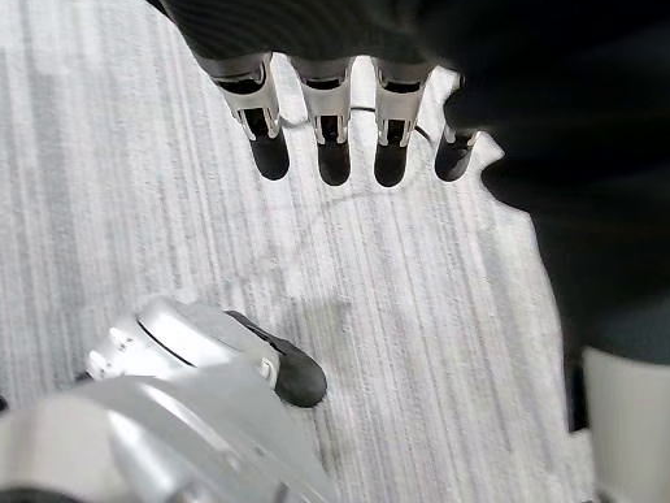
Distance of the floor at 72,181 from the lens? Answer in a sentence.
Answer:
The z-distance from the camera to the floor at 72,181 is 53.5 cm.
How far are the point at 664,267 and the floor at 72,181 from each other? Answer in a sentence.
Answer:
As the crow flies, the point at 664,267 to the floor at 72,181 is 63.1 cm.
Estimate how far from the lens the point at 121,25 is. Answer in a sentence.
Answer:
From the viewpoint of this photo, the point at 121,25 is 57.0 cm away.
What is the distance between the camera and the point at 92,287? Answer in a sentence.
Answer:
The z-distance from the camera to the point at 92,287 is 52.1 cm.
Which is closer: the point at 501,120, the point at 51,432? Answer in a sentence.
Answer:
Between the point at 501,120 and the point at 51,432, the one that comes first in depth is the point at 501,120.
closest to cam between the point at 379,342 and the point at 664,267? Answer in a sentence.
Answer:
Of the two, the point at 379,342 and the point at 664,267, the one nearest the camera is the point at 664,267.
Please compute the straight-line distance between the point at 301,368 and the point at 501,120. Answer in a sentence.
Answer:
The point at 301,368 and the point at 501,120 are 51.3 cm apart.
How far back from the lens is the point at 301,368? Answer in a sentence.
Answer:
Looking through the camera, the point at 301,368 is about 53.2 cm away.
